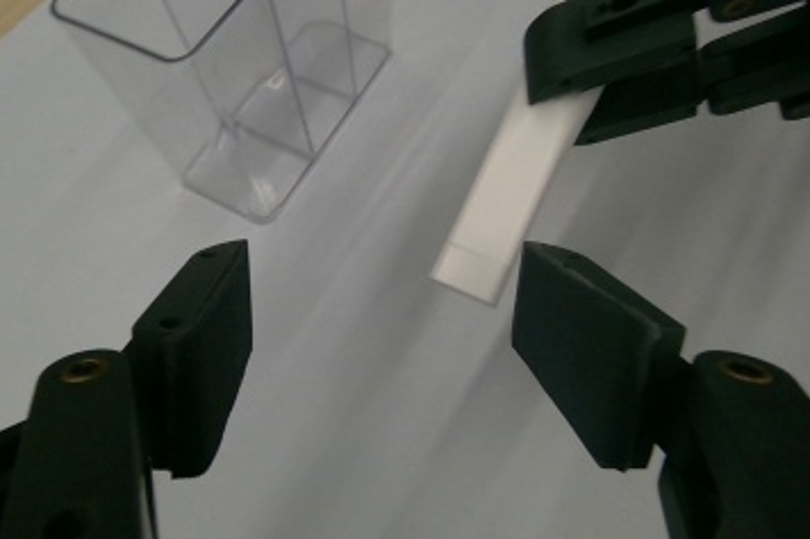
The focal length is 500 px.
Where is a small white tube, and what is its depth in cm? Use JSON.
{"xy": [538, 130], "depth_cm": 14.3}
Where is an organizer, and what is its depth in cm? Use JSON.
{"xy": [240, 76], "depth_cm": 17.4}
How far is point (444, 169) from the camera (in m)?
0.243
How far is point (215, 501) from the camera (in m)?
0.194
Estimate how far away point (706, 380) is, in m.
0.067
